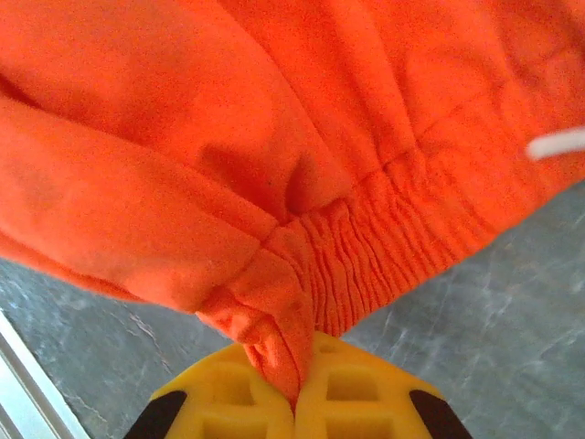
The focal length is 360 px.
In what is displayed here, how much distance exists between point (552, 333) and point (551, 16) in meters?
0.109

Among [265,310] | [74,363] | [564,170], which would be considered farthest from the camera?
[74,363]

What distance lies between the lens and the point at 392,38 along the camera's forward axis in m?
0.126

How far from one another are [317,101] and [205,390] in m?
0.103

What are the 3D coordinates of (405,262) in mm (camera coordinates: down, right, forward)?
(17, 41, 133)

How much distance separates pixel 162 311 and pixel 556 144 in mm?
177

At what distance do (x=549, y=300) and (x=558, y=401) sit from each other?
37mm

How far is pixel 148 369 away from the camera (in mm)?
175

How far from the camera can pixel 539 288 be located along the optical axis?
129 millimetres

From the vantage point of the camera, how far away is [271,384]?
66 mm

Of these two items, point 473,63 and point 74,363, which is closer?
point 473,63

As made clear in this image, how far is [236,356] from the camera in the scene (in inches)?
2.88

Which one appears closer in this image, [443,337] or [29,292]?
[443,337]

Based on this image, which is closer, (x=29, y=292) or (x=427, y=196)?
(x=427, y=196)

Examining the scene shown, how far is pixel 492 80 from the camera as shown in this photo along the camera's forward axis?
124 mm

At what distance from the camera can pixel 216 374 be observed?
0.069m

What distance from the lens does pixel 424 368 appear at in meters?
0.140

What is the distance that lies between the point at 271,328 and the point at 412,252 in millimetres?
81

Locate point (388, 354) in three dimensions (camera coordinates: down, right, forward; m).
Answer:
(0.056, 0.037, 0.144)

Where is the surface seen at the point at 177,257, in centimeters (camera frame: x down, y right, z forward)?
(0.7, -2.0, 6.0)

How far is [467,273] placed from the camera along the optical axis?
13.5cm

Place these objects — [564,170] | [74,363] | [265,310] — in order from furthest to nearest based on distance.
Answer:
1. [74,363]
2. [564,170]
3. [265,310]

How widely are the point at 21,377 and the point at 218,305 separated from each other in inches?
8.04
